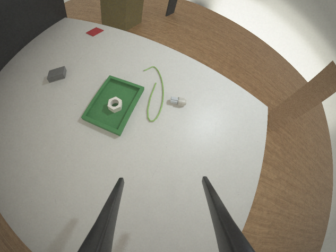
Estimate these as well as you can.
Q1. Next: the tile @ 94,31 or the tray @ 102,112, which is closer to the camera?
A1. the tray

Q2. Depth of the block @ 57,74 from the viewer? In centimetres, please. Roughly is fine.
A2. 25 cm

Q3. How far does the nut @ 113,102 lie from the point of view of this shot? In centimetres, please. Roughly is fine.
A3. 27 cm

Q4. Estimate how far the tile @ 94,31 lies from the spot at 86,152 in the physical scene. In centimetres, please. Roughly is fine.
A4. 40 cm

